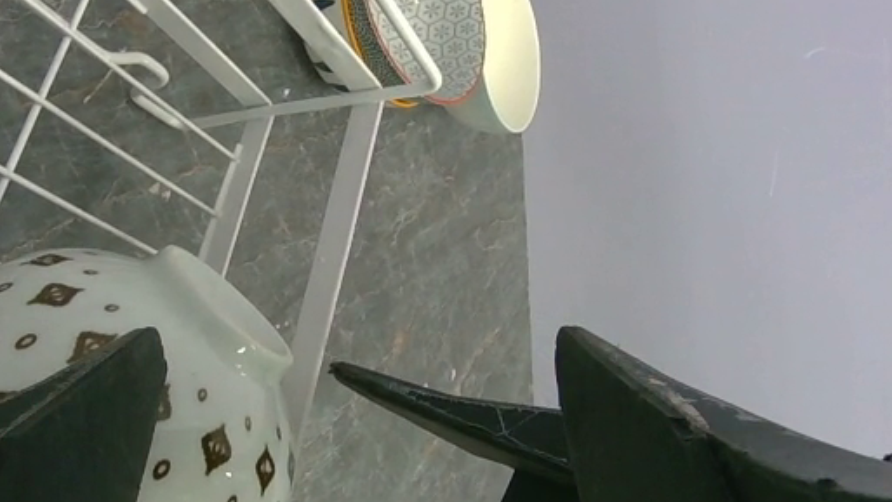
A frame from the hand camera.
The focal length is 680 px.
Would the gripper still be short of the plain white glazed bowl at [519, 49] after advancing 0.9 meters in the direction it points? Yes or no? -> no
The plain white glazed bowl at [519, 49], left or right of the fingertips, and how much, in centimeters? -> right by 12.6 centimeters
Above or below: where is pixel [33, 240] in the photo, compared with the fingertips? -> above
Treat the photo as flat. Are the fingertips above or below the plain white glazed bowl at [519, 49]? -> below
